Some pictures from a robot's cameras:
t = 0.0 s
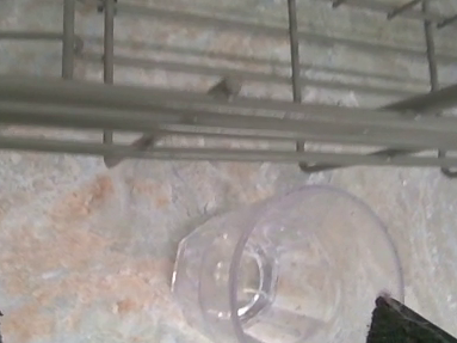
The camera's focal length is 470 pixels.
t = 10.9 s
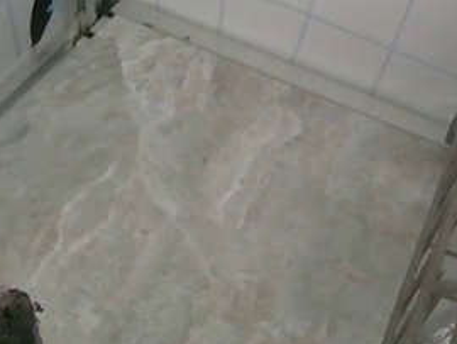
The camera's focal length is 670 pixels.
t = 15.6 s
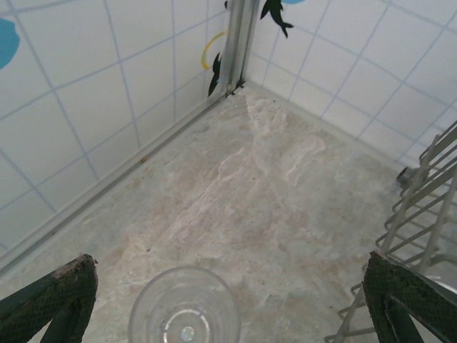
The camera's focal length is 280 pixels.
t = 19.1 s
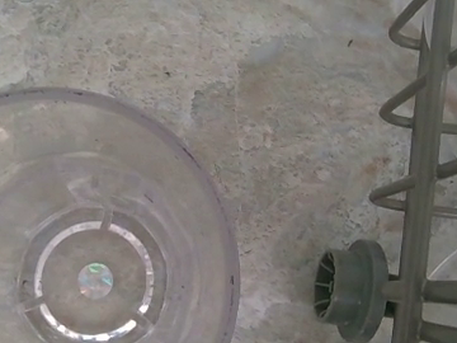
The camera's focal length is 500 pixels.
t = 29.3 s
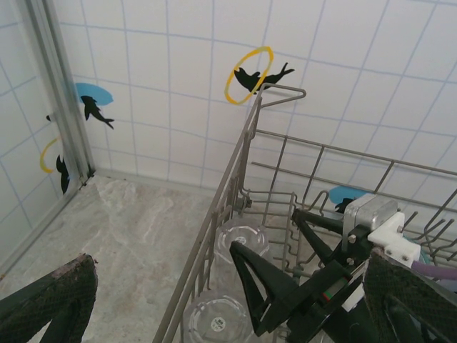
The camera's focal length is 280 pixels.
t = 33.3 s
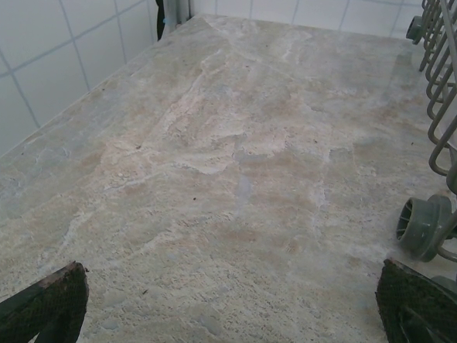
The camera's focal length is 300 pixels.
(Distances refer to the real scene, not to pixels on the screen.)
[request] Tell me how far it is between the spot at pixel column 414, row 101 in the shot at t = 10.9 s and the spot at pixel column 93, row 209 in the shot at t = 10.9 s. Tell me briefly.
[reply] Best guess: 265 millimetres.
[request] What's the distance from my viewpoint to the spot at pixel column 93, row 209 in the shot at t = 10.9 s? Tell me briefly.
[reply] 450 millimetres from the camera.
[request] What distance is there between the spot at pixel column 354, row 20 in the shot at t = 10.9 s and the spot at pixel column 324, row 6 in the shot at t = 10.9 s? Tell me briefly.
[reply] Around 27 millimetres, point to point.
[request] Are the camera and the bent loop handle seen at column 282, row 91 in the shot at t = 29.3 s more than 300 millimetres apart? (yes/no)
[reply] yes
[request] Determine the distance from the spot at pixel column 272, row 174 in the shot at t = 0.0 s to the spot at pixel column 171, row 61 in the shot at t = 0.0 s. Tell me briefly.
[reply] That's roughly 93 millimetres.
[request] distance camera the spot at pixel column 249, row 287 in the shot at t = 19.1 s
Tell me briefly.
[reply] About 193 millimetres.
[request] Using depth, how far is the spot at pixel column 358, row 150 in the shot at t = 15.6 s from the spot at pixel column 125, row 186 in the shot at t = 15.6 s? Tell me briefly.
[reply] 366 millimetres
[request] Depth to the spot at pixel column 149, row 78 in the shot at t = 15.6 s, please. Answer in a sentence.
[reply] The camera is 386 millimetres from the spot at pixel column 149, row 78 in the shot at t = 15.6 s.
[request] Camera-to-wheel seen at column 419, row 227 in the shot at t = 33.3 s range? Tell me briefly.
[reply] Approximately 154 millimetres.
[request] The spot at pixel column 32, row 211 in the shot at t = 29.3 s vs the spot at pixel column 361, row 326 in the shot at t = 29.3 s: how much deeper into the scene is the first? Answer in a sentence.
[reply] The spot at pixel column 32, row 211 in the shot at t = 29.3 s is 300 millimetres farther back.
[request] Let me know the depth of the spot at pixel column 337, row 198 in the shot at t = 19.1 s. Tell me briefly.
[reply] Depth: 206 millimetres.
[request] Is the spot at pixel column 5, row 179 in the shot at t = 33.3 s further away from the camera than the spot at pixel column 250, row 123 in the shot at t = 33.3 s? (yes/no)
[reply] no
